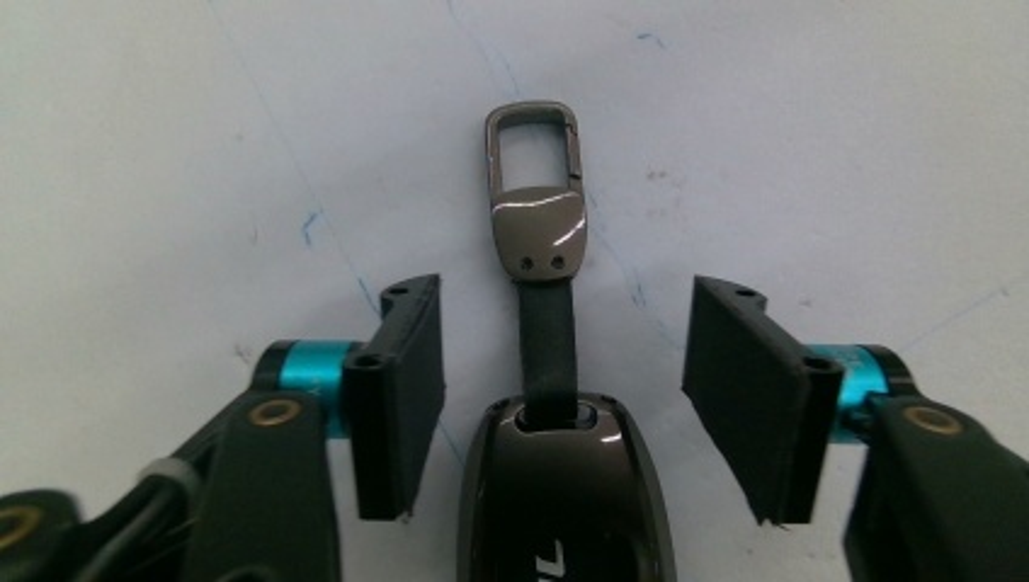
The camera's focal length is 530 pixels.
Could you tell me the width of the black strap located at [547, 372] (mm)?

approx. 10 mm

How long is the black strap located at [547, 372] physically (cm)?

approx. 3.0 cm

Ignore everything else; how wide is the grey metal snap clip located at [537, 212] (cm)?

approx. 2.0 cm

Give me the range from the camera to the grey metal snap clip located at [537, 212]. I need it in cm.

approx. 11.3 cm

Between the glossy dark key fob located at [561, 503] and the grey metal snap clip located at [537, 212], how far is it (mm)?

approx. 58 mm

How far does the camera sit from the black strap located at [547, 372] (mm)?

approx. 106 mm

